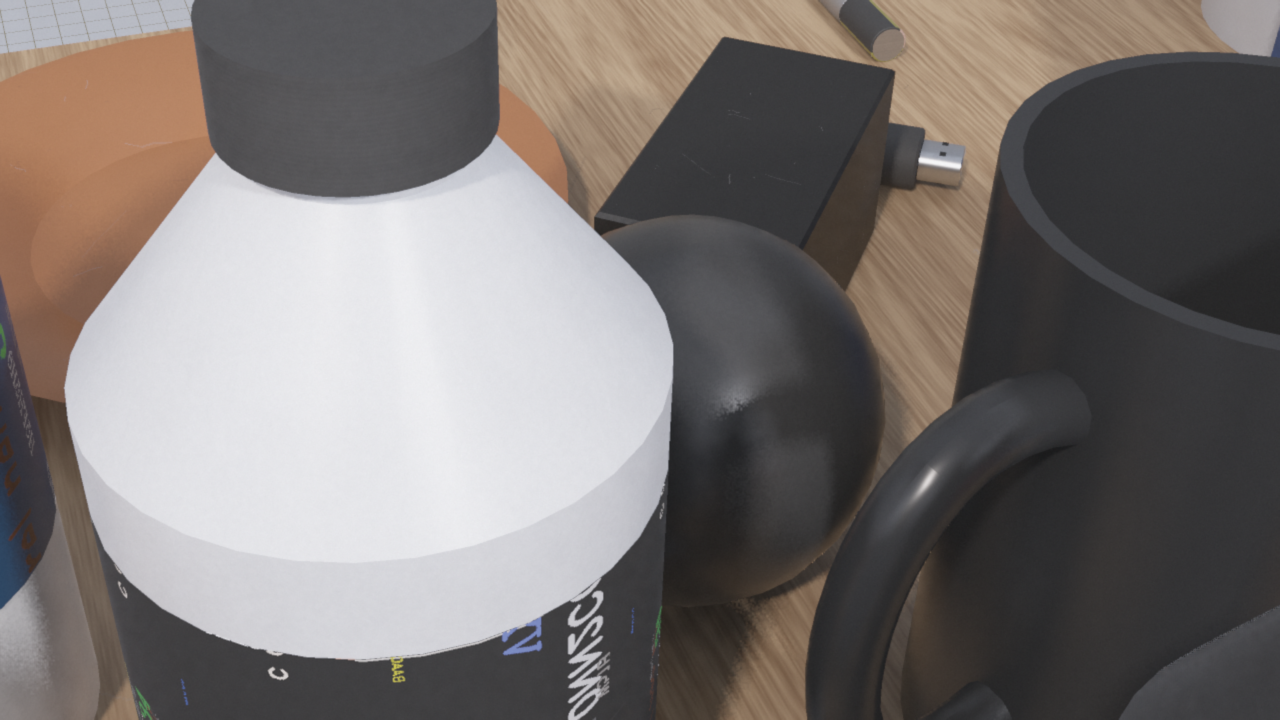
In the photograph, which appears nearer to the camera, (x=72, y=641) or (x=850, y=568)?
(x=850, y=568)

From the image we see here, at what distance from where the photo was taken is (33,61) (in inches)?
17.60

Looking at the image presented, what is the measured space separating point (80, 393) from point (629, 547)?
0.062 m

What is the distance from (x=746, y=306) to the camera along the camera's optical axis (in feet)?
0.860

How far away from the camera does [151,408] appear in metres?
0.173

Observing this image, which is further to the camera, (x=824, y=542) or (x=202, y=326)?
(x=824, y=542)

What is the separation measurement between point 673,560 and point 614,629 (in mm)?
71

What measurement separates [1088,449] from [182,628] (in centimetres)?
11.1

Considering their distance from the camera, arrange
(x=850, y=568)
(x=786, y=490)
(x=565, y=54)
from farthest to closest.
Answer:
(x=565, y=54)
(x=786, y=490)
(x=850, y=568)

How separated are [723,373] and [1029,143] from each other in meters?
0.058

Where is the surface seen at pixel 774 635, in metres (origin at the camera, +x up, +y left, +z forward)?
(-0.048, -0.023, 0.295)

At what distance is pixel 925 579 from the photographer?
0.264m

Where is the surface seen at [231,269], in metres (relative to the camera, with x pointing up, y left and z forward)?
(0.009, 0.041, 0.170)

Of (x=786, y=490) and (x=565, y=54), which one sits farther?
(x=565, y=54)

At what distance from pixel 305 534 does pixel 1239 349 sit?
106mm

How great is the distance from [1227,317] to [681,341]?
0.289 feet

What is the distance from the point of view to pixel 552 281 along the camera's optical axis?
0.586 ft

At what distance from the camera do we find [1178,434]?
20.2 cm

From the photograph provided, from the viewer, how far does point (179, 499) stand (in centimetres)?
17.1

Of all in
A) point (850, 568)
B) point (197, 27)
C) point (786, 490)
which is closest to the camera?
point (197, 27)

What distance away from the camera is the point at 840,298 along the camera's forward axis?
277 millimetres

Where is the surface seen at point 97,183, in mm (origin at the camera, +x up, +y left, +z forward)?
(41, 127, 394)

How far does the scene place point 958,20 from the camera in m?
0.481
